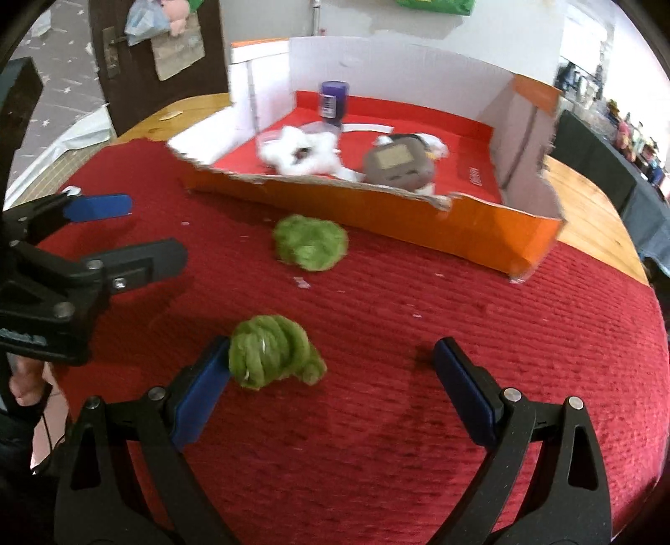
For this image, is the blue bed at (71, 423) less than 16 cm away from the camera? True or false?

I don't see a blue bed.

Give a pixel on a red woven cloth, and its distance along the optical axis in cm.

(419, 356), 11.2 cm

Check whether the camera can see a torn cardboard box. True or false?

true

